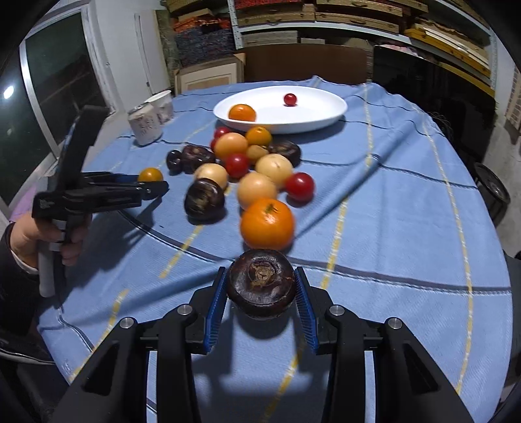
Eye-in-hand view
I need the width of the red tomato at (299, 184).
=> The estimated width of the red tomato at (299, 184) is 1 inch.
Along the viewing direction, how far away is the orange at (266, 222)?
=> The image puts the orange at (266, 222) at a depth of 6 inches.
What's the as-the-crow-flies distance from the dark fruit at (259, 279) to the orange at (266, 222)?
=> As the crow flies, the dark fruit at (259, 279) to the orange at (266, 222) is 2 inches.
